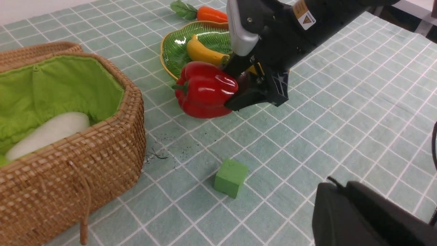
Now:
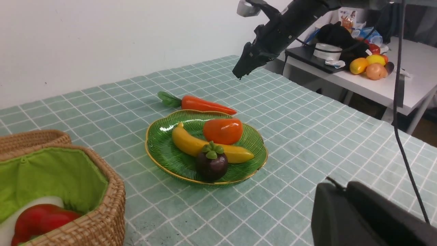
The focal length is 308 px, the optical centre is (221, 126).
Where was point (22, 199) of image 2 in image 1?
[41, 109]
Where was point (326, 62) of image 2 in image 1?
out of view
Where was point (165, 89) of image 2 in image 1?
[179, 0]
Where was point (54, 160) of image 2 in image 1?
[67, 69]
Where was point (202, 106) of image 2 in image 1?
[219, 17]
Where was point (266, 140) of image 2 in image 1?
hidden
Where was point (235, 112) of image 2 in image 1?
hidden
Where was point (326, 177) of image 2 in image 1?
[351, 92]
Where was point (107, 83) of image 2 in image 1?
out of view
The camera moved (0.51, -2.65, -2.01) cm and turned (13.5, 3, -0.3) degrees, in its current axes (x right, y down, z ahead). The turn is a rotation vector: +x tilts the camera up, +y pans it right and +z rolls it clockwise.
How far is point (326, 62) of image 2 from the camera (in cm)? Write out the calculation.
Same point in image 1: out of view, so can't triangulate
Depth ≈ 128.8 cm
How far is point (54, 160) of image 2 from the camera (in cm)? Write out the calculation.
Same point in image 1: (67, 69)
Lens distortion: small
Corrected for the turn = (67, 69) rotated by (-13.5, -3, 0.3) degrees = (49, 141)
Parallax in y = 141 - 160 = -19 px
Pixels from centre = 141 - 126 = 15 px
Depth = (focal length × move down - pixels from centre × move ahead) / parallax = (308 × (-2.65) - 15 × (-2.01)) / (-19) = (-816.2 - (-30.15)) / (-19) = -786.05 / (-19) = 41.4 cm
